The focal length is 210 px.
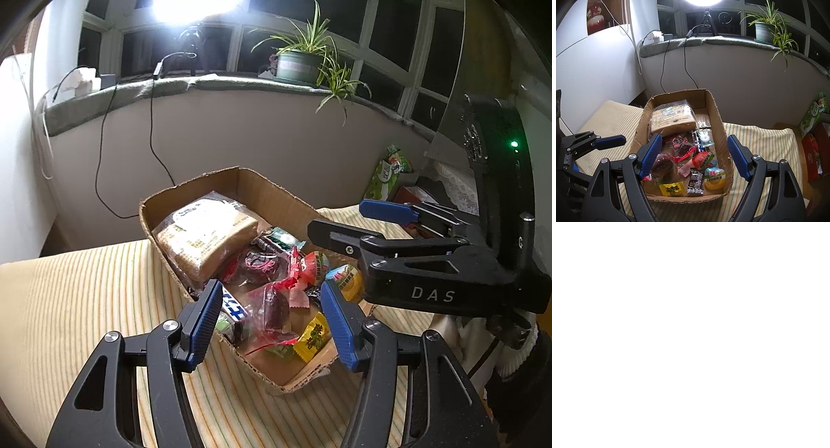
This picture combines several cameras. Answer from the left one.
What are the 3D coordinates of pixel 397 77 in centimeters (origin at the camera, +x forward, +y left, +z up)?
(122.8, -107.1, 130.0)

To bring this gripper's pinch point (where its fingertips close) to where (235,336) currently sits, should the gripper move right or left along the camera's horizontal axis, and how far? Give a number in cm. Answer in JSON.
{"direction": "left", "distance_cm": 3.3}

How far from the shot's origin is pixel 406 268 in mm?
77

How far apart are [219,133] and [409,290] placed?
0.535m

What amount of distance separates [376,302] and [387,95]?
1.999 meters

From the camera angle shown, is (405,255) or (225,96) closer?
(405,255)

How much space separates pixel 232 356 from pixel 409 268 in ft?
0.570

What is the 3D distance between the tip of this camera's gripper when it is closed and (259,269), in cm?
8.5

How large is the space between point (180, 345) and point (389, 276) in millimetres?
89

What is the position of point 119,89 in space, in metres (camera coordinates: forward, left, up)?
(0.308, 0.352, 0.323)

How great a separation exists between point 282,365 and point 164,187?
0.529 meters

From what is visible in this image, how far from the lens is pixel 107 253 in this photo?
226 millimetres

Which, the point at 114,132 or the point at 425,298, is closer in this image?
the point at 425,298

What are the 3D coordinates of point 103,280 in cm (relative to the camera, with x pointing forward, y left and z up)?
(19.6, 21.0, -6.3)

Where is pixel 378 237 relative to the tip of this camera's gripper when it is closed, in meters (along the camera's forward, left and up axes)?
(-0.024, -0.059, 0.030)

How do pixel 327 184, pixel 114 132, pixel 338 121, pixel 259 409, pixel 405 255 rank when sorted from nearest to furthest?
pixel 405 255
pixel 259 409
pixel 114 132
pixel 338 121
pixel 327 184

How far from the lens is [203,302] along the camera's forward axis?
0.095 metres

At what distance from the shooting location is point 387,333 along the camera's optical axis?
0.222 feet

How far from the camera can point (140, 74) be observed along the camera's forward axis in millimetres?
785

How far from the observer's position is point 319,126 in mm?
582

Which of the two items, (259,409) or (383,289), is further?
(259,409)

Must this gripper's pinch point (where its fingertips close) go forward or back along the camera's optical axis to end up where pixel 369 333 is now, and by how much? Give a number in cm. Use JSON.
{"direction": "back", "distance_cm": 6.1}

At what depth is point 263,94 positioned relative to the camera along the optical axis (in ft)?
1.518

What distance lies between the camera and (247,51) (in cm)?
89.2

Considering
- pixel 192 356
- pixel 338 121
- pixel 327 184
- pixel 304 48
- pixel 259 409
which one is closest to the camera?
pixel 192 356

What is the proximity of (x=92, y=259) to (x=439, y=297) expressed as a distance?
0.352 m

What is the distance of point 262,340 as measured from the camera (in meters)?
0.158
